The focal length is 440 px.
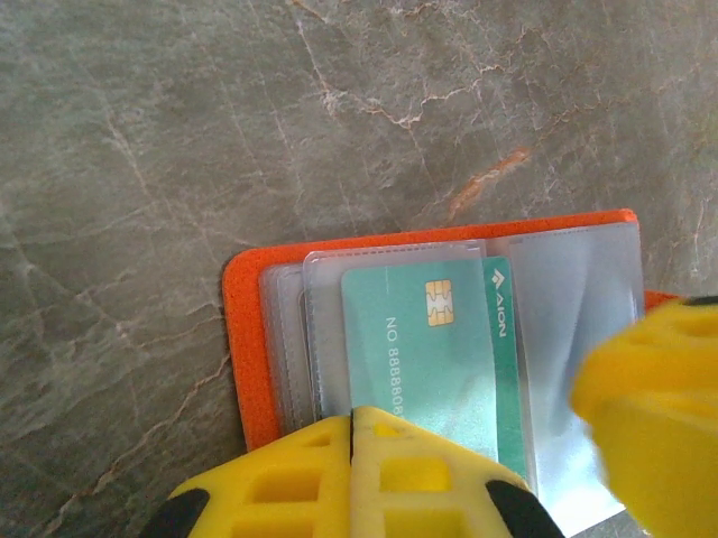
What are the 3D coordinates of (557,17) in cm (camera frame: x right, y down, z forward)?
(8.6, -10.7, 18.4)

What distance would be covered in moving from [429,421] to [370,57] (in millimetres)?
96

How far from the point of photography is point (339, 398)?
0.10m

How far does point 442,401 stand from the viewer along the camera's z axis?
0.11 meters

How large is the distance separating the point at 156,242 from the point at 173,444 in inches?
1.50

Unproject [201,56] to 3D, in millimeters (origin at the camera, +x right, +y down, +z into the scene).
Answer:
(-31, -44, 90)

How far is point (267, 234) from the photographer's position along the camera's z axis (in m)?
0.10

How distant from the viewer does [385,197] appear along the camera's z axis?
119 mm

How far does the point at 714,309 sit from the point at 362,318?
84mm

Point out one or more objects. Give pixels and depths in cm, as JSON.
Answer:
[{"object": "teal card", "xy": [432, 359], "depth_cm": 10.8}, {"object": "open orange holder", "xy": [241, 337], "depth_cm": 8.9}]

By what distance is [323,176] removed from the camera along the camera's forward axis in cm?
10.7

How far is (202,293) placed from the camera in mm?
87

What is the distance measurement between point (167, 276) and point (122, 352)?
1.6cm

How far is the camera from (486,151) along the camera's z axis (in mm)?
148

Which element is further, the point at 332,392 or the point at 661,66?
the point at 661,66

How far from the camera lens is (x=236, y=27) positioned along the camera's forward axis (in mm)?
95

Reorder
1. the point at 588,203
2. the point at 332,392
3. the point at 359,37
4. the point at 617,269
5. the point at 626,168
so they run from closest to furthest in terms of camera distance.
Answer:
the point at 332,392, the point at 359,37, the point at 617,269, the point at 588,203, the point at 626,168

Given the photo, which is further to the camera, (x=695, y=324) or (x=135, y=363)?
(x=695, y=324)
